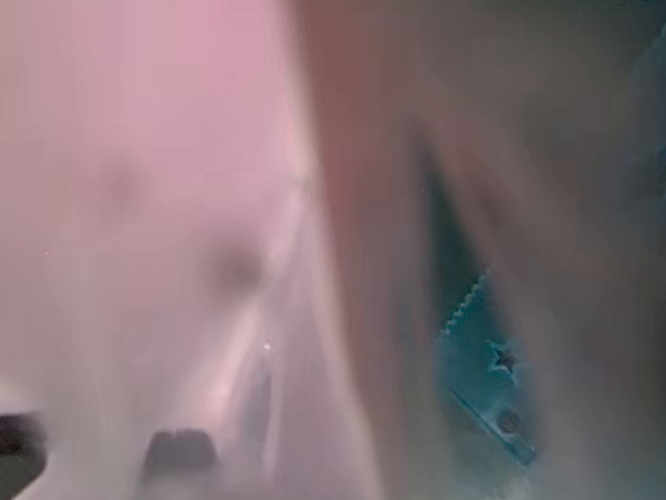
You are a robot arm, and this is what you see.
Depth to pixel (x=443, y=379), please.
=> About 6.6 inches.
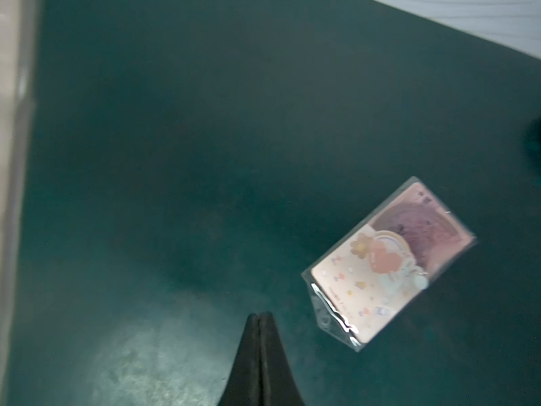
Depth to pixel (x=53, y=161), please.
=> About 10.2 inches.
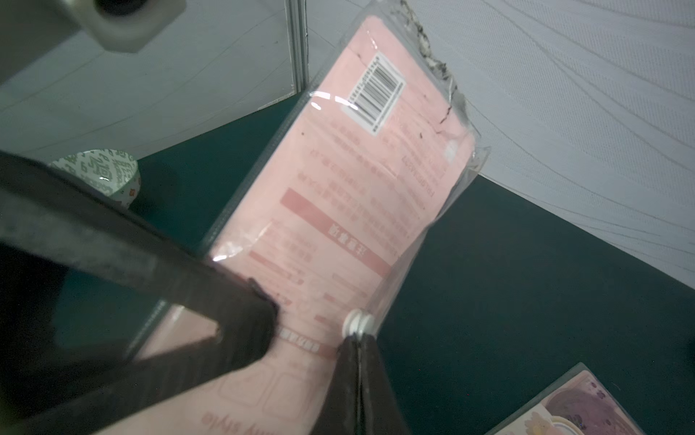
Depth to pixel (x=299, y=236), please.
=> About 3.4 inches.
